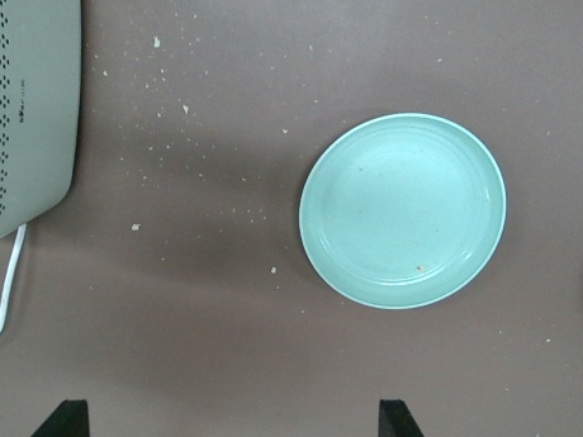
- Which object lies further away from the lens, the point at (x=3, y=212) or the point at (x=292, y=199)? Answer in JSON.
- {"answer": "point at (x=292, y=199)"}
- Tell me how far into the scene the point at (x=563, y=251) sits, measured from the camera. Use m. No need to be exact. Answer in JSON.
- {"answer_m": 0.52}
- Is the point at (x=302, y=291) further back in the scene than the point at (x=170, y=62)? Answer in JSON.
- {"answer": true}
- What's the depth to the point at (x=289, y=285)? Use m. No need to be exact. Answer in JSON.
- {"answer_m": 0.53}
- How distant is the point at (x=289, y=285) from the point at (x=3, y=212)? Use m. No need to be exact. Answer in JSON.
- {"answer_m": 0.29}
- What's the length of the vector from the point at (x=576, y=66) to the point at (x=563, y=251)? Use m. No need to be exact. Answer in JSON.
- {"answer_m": 0.18}
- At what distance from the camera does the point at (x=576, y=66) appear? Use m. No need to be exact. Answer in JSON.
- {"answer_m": 0.46}
